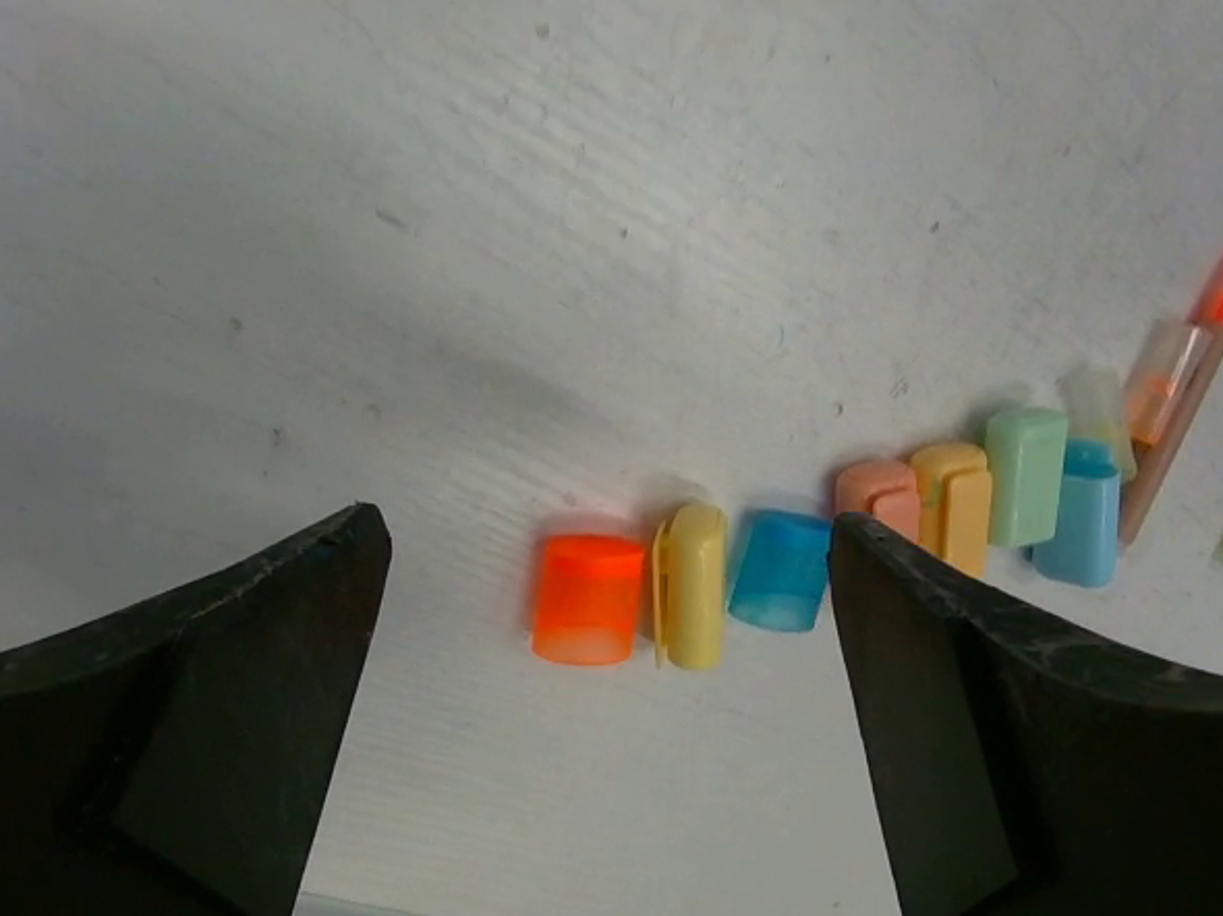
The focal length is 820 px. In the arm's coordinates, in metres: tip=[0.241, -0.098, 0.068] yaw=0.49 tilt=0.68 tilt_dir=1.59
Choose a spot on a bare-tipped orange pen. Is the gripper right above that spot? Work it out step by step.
Bare-tipped orange pen: pixel (1217, 316)
Where the gripper would land: (529, 438)
Offset right in the image ≈ 0.217 m
Offset up in the image ≈ 0.022 m
Image right, in the arm's axes = (cos(yaw), sin(yaw)) = (cos(0.49), sin(0.49)) = (0.882, 0.471)
Image up, in the arm's axes = (-sin(yaw), cos(yaw)) = (-0.471, 0.882)
Move = offset right × image right + offset up × image up = 0.217 × (0.882, 0.471) + 0.022 × (-0.471, 0.882) = (0.181, 0.122) m
New position = tip + move = (0.241, -0.098) + (0.181, 0.122) = (0.422, 0.024) m
Length of the move = √(0.181² + 0.122²) = 0.218 m
Lined up (within 0.02 m)? 0.218 ≥ 0.02, so no
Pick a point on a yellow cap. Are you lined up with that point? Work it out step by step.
Yellow cap: pixel (693, 541)
Where the gripper would land: (529, 438)
Offset right in the image ≈ 0.036 m
Offset up in the image ≈ -0.025 m
Image right, in the arm's axes = (cos(yaw), sin(yaw)) = (cos(0.49), sin(0.49)) = (0.882, 0.471)
Image up, in the arm's axes = (-sin(yaw), cos(yaw)) = (-0.471, 0.882)
Move = offset right × image right + offset up × image up = 0.036 × (0.882, 0.471) + (-0.025) × (-0.471, 0.882) = (0.044, -0.005) m
New position = tip + move = (0.241, -0.098) + (0.044, -0.005) = (0.285, -0.103) m
Length of the move = √(0.044² + (-0.005)²) = 0.044 m
Lined up (within 0.02 m)? 0.044 ≥ 0.02, so no
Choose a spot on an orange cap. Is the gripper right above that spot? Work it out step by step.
Orange cap: pixel (591, 575)
Where the gripper would land: (529, 438)
Offset right in the image ≈ 0.012 m
Offset up in the image ≈ -0.033 m
Image right, in the arm's axes = (cos(yaw), sin(yaw)) = (cos(0.49), sin(0.49)) = (0.882, 0.471)
Image up, in the arm's axes = (-sin(yaw), cos(yaw)) = (-0.471, 0.882)
Move = offset right × image right + offset up × image up = 0.012 × (0.882, 0.471) + (-0.033) × (-0.471, 0.882) = (0.026, -0.023) m
New position = tip + move = (0.241, -0.098) + (0.026, -0.023) = (0.267, -0.121) m
Length of the move = √(0.026² + (-0.023)²) = 0.035 m
Lined up (within 0.02 m)? 0.035 ≥ 0.02, so no
